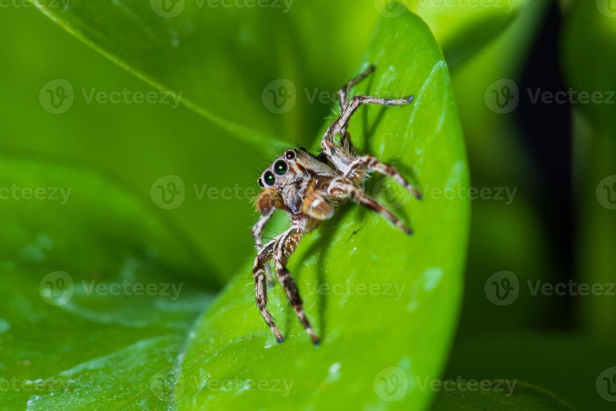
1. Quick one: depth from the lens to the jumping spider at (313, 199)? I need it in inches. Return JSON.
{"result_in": 1.7}
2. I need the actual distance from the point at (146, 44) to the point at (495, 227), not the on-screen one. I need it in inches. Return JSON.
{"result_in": 1.2}
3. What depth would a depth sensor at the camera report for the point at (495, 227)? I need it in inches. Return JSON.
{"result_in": 2.4}
